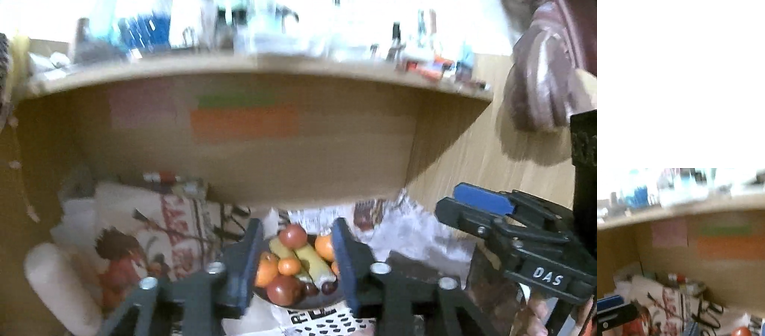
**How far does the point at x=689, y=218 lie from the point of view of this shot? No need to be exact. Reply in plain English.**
Maybe 507mm.

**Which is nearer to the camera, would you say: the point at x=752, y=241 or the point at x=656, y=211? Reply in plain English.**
The closer one is the point at x=656, y=211.

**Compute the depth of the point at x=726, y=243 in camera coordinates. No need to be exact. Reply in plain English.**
Depth: 455mm.

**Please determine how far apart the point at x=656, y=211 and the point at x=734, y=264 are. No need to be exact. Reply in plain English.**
268mm or so.

